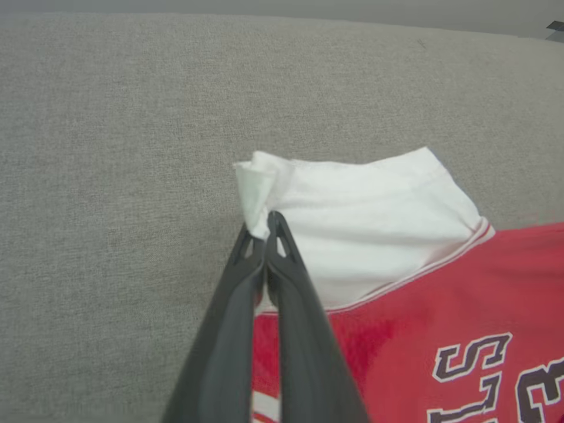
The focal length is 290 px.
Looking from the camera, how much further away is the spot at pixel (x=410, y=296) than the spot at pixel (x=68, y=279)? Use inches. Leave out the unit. 2.0
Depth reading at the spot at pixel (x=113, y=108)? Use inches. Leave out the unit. 8.1
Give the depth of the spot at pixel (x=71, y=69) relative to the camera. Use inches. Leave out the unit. 8.3
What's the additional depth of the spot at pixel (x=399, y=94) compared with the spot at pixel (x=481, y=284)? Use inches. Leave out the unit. 2.2
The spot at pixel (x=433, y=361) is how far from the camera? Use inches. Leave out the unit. 8.2
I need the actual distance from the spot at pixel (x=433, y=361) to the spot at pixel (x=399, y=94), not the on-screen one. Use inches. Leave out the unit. 9.3
